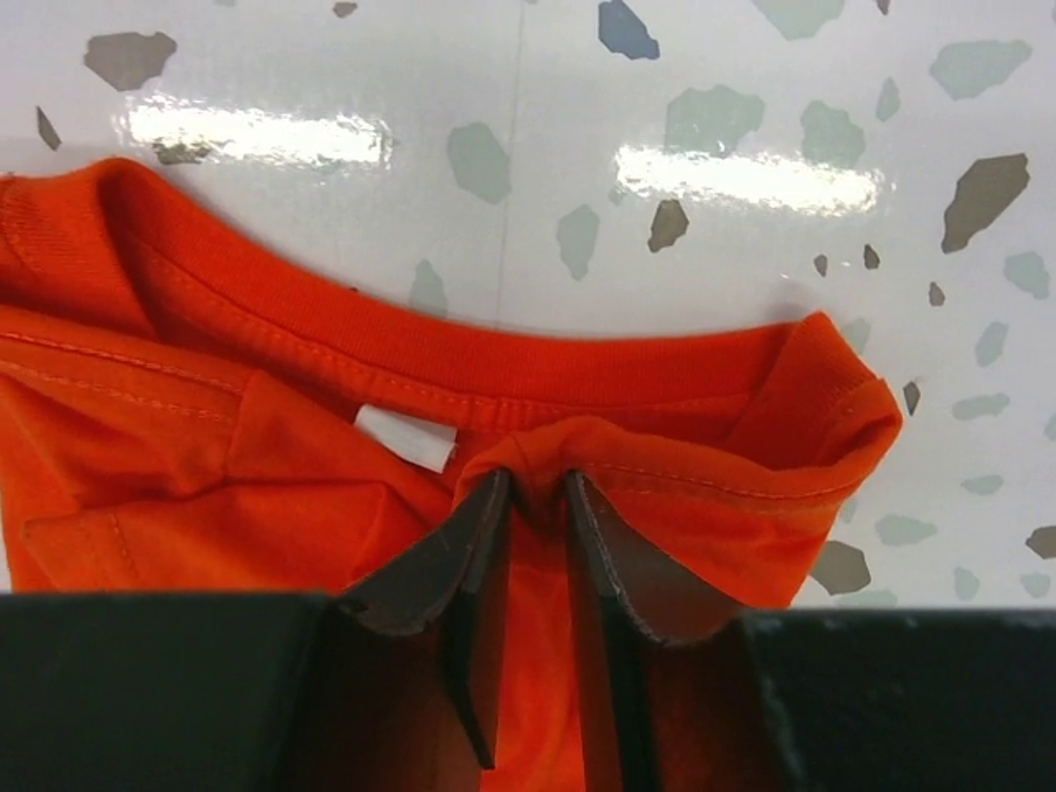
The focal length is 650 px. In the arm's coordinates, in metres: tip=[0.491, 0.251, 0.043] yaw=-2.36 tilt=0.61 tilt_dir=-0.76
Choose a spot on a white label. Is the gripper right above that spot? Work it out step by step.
White label: at (419, 441)
Spot straight below the gripper: (535, 484)
Gap right in the picture ≈ -0.029 m
Gap up in the picture ≈ 0.005 m
Picture right, in the arm's axes = (cos(yaw), sin(yaw)) = (cos(-2.36), sin(-2.36)) = (-0.710, -0.704)
Picture up, in the arm's axes = (-sin(yaw), cos(yaw)) = (0.704, -0.710)
Move = gap right × picture right + gap up × picture up = -0.029 × (-0.710, -0.704) + 0.005 × (0.704, -0.710) = (0.024, 0.017) m
New position = tip + move = (0.491, 0.251) + (0.024, 0.017) = (0.515, 0.268) m
Distance to move = √(0.024² + 0.017²) = 0.029 m
Lined up (within 0.02 m)? 0.029 ≥ 0.02, so no
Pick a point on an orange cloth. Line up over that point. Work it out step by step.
Orange cloth: at (188, 378)
Spot straight below the gripper: (535, 484)
Gap right in the picture ≈ -0.079 m
Gap up in the picture ≈ 0.024 m
Picture right, in the arm's axes = (cos(yaw), sin(yaw)) = (cos(-2.36), sin(-2.36)) = (-0.710, -0.704)
Picture up, in the arm's axes = (-sin(yaw), cos(yaw)) = (0.704, -0.710)
Move = gap right × picture right + gap up × picture up = -0.079 × (-0.710, -0.704) + 0.024 × (0.704, -0.710) = (0.073, 0.039) m
New position = tip + move = (0.491, 0.251) + (0.073, 0.039) = (0.564, 0.290) m
Distance to move = √(0.073² + 0.039²) = 0.083 m
Lined up before the move (within 0.02 m)? 0.083 ≥ 0.02, so no
